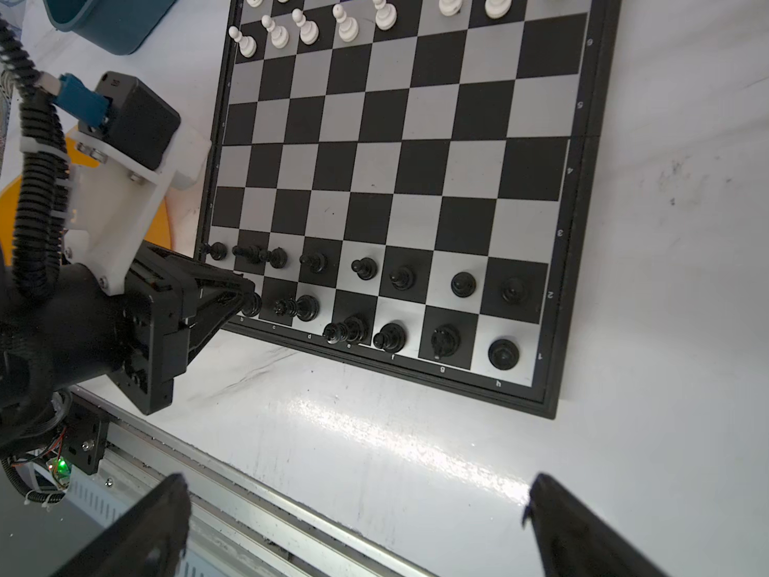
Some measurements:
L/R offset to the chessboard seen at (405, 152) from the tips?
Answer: Right by 3.9 centimetres
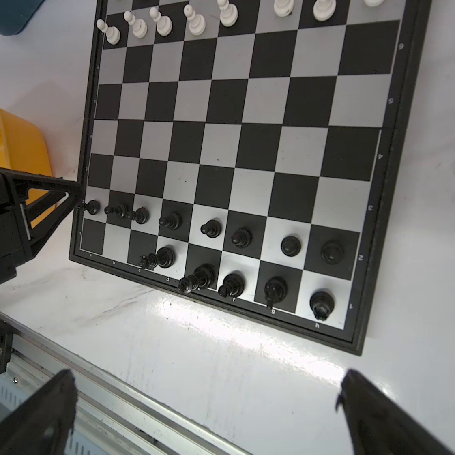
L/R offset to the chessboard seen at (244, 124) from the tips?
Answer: Right by 3.7 centimetres
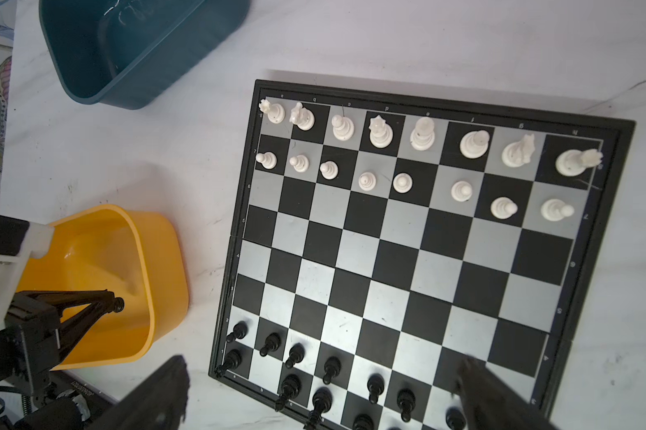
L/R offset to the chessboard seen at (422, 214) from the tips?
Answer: Right by 9.2 centimetres
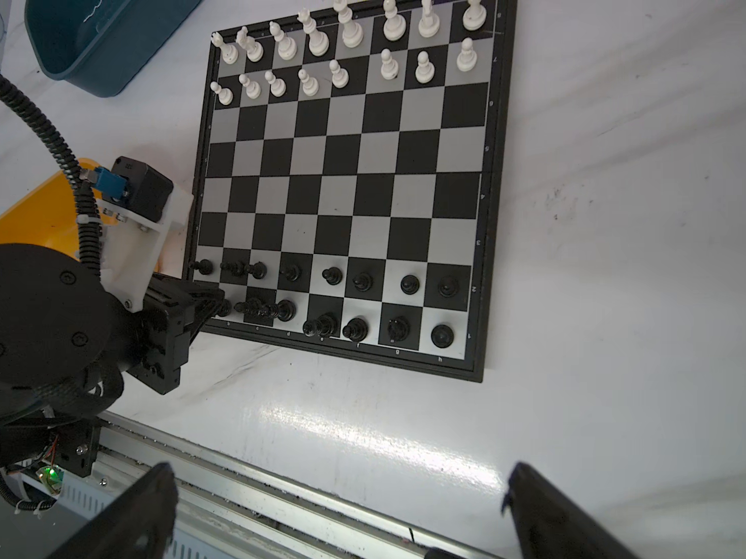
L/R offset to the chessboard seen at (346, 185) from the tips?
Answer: Right by 1.1 centimetres
